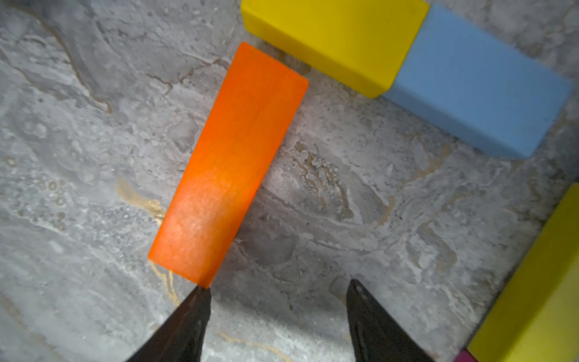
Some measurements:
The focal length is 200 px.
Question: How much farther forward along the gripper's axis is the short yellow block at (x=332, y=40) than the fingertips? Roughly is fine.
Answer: approximately 2 cm

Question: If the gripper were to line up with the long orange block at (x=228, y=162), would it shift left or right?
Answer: left

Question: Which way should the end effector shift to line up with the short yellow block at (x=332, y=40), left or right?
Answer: right

